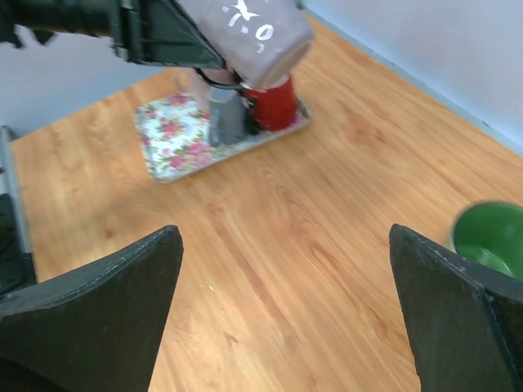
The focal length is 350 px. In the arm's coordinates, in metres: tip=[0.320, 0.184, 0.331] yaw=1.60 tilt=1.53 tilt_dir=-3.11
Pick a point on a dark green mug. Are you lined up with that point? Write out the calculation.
Dark green mug: pixel (502, 236)
Spot straight below the gripper: (304, 375)
Gap right in the picture ≈ 0.231 m
Gap up in the picture ≈ 0.124 m
Picture right, in the arm's axes = (cos(yaw), sin(yaw)) = (cos(1.60), sin(1.60)) = (-0.029, 1.000)
Picture up, in the arm's axes = (-sin(yaw), cos(yaw)) = (-1.000, -0.029)
Move = gap right · picture right + gap up · picture up = 0.231 · (-0.029, 1.000) + 0.124 · (-1.000, -0.029) = (-0.131, 0.227) m
Target = tip + move = (0.320, 0.184) + (-0.131, 0.227) = (0.189, 0.411) m
Length of the move = √((-0.131)² + 0.227²) = 0.262 m
Lined up (within 0.02 m)? 0.262 ≥ 0.02, so no
